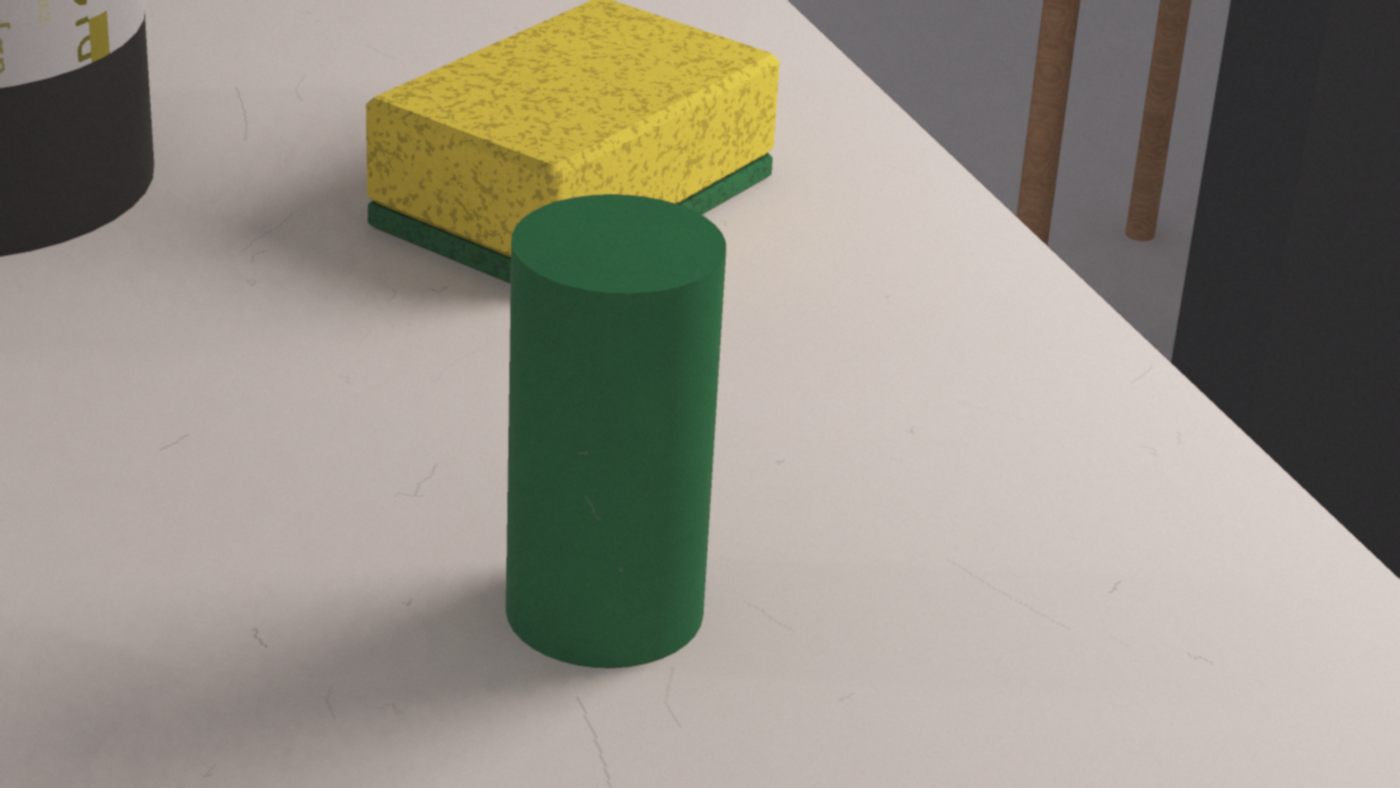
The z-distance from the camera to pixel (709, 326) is 428 mm.
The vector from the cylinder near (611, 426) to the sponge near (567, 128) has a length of 155 mm.
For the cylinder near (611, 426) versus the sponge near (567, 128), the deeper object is the sponge.
